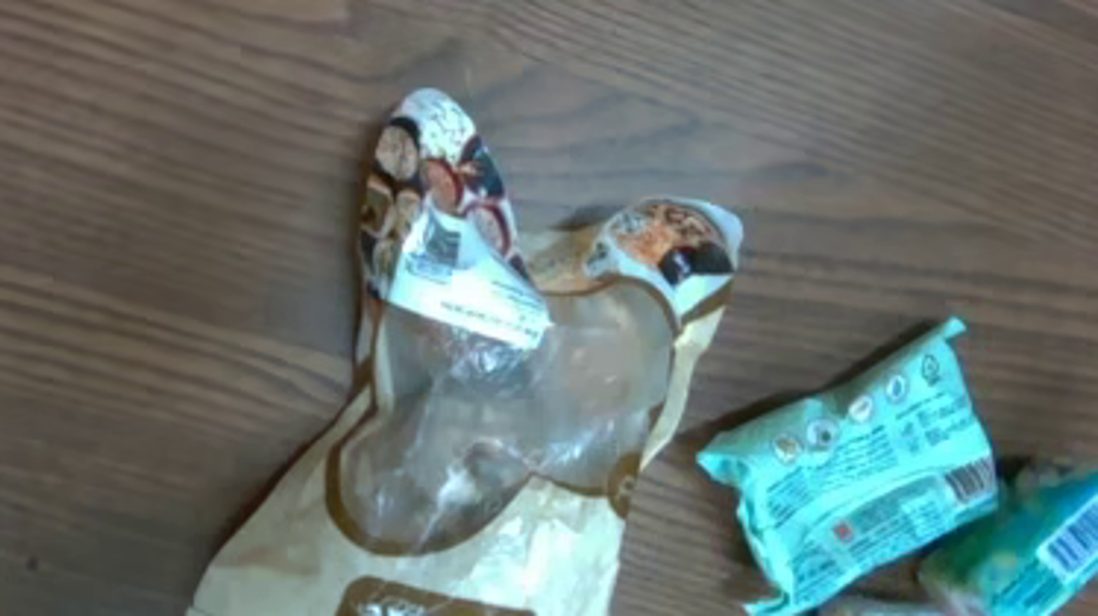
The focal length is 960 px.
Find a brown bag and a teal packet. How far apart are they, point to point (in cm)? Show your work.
Brown bag: at (409, 585), depth ≈ 31.3 cm
Teal packet: at (858, 467), depth ≈ 35.2 cm
Difference in the image plane ≈ 16.5 cm
Depth difference = 35.2 - 31.3 = 3.9 cm
Straight-line distance = √(difference in the image plane² + depth difference²) = √(16.5² + 3.9²) = 17.0 cm
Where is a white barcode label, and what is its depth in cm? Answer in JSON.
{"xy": [1093, 526], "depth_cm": 34.1}
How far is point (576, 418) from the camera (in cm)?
32.4
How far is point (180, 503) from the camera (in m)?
0.336
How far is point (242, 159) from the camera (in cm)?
33.1
